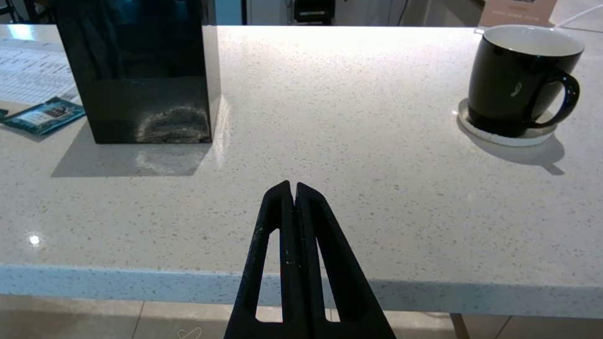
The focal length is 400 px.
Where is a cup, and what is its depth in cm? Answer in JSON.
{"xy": [527, 55], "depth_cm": 38.5}
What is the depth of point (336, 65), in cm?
61.6
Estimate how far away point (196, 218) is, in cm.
36.8
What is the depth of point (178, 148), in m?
0.451
